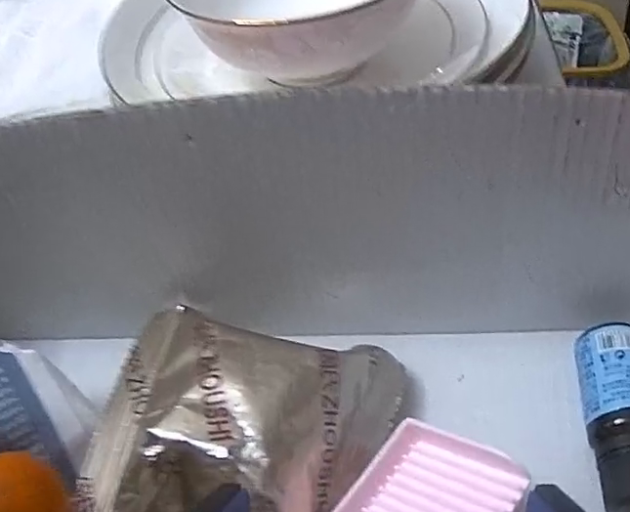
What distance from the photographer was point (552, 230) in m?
0.215

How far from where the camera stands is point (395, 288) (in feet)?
0.802

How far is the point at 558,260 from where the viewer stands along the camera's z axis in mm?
225

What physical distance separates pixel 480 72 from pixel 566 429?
143mm

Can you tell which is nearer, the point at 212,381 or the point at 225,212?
the point at 212,381

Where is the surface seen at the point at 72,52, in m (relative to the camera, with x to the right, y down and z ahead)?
(-0.154, -0.130, 0.431)

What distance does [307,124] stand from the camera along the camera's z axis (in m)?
0.197

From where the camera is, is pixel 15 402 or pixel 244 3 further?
pixel 244 3

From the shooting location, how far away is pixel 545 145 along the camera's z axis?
192 mm

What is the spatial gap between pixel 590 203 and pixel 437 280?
0.194 ft

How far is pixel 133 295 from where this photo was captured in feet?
0.853

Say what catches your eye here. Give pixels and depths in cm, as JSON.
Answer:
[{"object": "bottle", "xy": [620, 414], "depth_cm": 20.8}, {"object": "pink ribbed dish", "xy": [427, 507], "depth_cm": 18.9}, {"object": "orange", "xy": [7, 504], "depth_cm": 17.3}, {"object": "gold foil packet", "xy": [250, 425], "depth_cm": 19.2}]

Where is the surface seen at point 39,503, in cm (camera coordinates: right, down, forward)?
(-7.5, 6.4, 17.8)

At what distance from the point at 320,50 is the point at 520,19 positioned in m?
0.096

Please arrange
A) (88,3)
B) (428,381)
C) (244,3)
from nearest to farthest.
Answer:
(428,381), (244,3), (88,3)

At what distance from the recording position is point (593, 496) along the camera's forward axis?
0.214 m

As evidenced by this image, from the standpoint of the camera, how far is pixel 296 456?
0.628 feet

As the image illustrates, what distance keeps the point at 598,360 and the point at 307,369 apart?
9.5 centimetres
